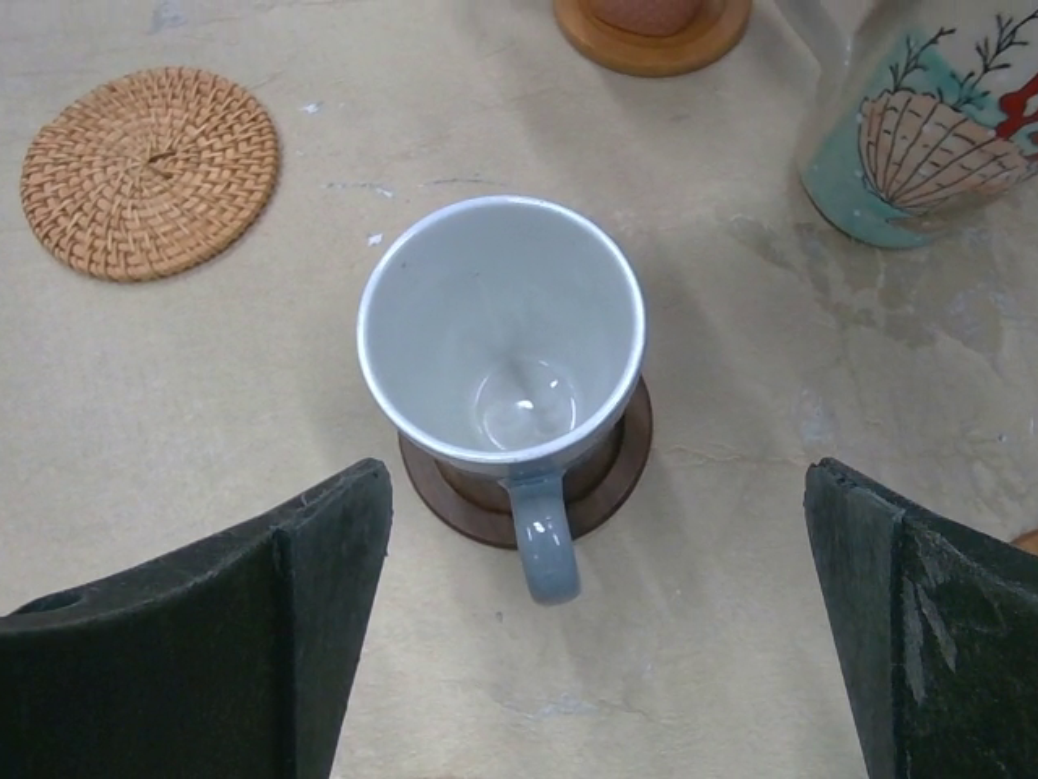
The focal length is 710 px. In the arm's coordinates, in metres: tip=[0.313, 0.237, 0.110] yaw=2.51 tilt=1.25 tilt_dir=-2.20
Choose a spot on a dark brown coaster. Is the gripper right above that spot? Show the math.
Dark brown coaster: at (464, 499)
Where the gripper would land: (598, 545)
Offset right in the image: about -0.046 m
Offset up in the image: about 0.015 m
Image right, in the arm's axes = (cos(yaw), sin(yaw)) = (cos(2.51), sin(2.51)) = (-0.807, 0.590)
Image up, in the arm's axes = (-sin(yaw), cos(yaw)) = (-0.590, -0.807)
Move = offset right * image right + offset up * image up = -0.046 * (-0.807, 0.590) + 0.015 * (-0.590, -0.807) = (0.028, -0.039) m
Target = tip + move = (0.313, 0.237) + (0.028, -0.039) = (0.341, 0.198) m
Distance to move = sqrt(0.028^2 + (-0.039)^2) = 0.048 m
Lined up (within 0.02 m)? 0.048 >= 0.02, so no
